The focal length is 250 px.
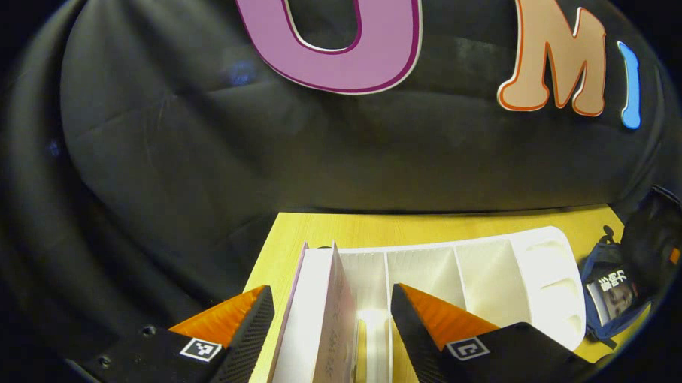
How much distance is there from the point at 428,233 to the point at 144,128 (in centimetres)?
59.7

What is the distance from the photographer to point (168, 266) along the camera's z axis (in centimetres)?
42.4

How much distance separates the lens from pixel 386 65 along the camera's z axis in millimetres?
234

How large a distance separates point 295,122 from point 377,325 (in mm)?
389

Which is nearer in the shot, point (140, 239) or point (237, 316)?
point (237, 316)

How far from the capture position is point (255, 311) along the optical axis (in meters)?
0.11

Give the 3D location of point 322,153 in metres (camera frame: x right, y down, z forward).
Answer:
(-0.031, -0.072, 0.395)

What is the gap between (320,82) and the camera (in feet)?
0.95

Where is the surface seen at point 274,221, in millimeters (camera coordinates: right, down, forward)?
(-157, 79, 546)

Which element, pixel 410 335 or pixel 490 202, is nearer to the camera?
pixel 410 335

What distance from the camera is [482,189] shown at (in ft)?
1.39

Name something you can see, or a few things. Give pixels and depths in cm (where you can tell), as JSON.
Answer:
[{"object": "pale pink book", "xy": [315, 320]}, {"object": "white bookshelf", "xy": [499, 275], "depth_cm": 25.3}, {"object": "blue schoolbag", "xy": [597, 267]}]

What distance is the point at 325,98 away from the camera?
0.32 meters

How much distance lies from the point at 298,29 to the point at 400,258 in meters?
0.34

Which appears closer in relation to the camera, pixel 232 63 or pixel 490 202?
pixel 232 63

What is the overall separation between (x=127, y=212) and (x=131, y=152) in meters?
0.13

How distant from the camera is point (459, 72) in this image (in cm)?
25.7

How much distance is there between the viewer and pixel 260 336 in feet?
0.34
